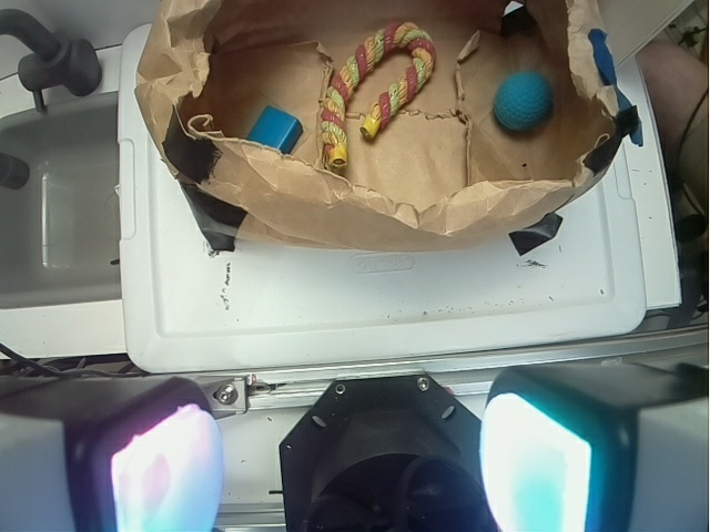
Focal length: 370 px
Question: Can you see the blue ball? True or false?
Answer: True

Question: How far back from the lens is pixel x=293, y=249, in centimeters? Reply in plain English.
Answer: 28.2 centimetres, roughly.

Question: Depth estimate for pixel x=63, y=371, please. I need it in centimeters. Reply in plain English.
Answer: Depth: 29.3 centimetres.

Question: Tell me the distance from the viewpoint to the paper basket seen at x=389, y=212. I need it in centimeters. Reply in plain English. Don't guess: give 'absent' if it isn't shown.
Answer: Maybe 15.5 centimetres.

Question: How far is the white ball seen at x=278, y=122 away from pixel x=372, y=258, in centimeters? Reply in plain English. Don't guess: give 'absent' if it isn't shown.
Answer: absent

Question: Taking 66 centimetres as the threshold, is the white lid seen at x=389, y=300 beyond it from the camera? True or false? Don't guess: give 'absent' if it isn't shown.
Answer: False

